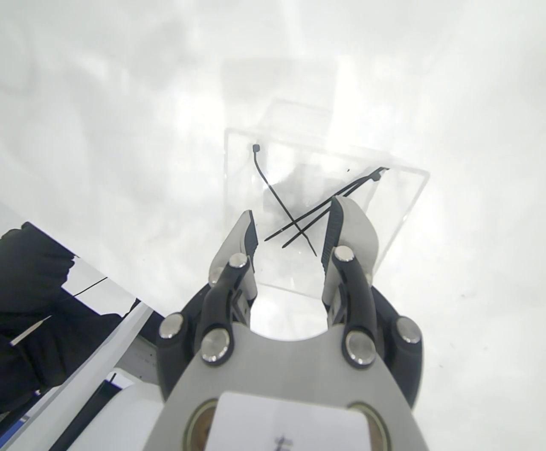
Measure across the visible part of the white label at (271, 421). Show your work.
Actual span ≈ 3.6 cm
Endpoints: (213, 421), (367, 421)
Span in the image = 367 - 213 = 154 px
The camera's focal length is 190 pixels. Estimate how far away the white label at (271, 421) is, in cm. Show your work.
Depth = focal length · actual span / span in the image = 190 · 3.6 / 154 = 4.4 cm
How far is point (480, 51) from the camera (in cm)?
9.2
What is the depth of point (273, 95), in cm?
11.1
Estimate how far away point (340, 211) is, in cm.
9.9
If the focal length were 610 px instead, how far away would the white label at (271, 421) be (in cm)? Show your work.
Depth = focal length · actual span / span in the image = 610 · 3.6 / 154 = 14.3 cm
